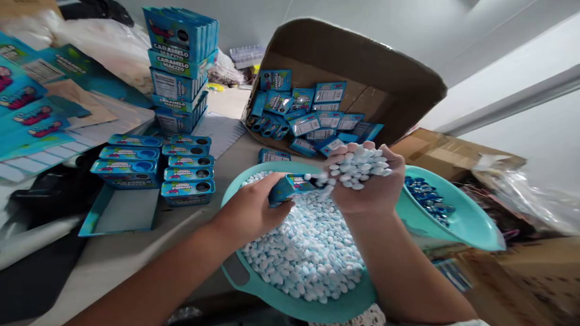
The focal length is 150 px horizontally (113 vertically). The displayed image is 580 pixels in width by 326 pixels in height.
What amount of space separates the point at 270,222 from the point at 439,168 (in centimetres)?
155.2

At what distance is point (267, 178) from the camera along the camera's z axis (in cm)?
20.5

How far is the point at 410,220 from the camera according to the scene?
1.700 ft

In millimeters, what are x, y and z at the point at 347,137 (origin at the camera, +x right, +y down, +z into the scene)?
(193, -120, 600)

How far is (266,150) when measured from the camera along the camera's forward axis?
45.3 centimetres

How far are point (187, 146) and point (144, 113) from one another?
158 millimetres

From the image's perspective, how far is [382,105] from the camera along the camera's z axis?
24.92 inches

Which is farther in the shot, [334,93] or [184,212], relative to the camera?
[334,93]

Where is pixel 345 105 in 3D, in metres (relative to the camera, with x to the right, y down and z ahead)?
(0.199, -0.289, 0.641)

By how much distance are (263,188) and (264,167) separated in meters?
0.127

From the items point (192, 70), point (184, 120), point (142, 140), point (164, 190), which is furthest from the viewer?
point (184, 120)

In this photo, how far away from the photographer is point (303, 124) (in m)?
0.533

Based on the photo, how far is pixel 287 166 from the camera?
1.100 feet

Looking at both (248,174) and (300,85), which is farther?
(300,85)

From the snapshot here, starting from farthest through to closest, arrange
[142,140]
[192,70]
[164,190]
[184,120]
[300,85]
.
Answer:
[300,85] → [184,120] → [192,70] → [142,140] → [164,190]

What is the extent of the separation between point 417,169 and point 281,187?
0.646m

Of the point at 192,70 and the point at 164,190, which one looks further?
the point at 192,70

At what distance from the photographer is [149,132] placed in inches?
12.07

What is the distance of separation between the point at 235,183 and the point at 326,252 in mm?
218

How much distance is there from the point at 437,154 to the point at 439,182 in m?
0.840

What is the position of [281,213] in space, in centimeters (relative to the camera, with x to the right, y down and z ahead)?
(-1.3, 9.0, 20.2)

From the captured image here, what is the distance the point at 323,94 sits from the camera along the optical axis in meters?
0.556

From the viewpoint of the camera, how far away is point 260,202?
0.179 meters
